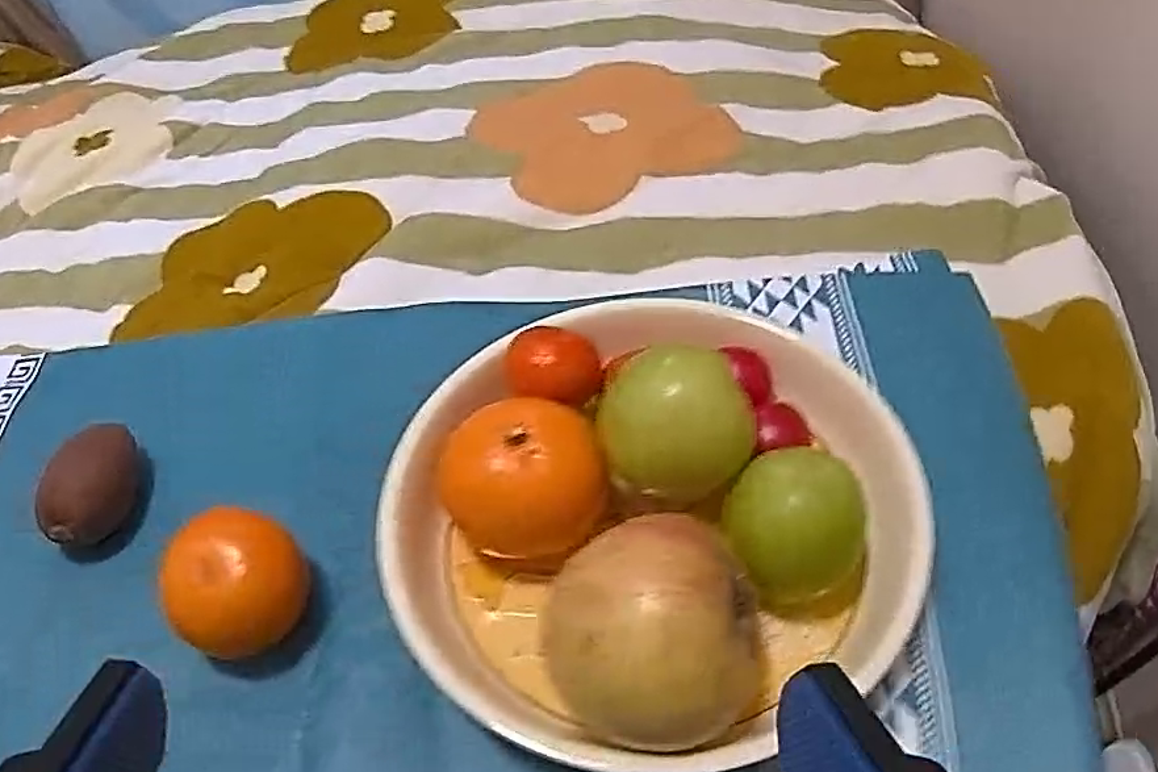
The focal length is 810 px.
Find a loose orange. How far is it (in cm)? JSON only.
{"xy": [237, 580], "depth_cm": 27.9}
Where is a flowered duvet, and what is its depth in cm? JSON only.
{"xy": [464, 146], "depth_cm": 81.5}
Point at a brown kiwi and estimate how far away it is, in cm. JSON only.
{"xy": [86, 482], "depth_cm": 33.5}
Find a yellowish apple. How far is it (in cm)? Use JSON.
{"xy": [655, 629], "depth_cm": 20.6}
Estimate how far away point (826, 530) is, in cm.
24.3
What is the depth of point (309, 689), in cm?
29.2
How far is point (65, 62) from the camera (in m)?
1.417
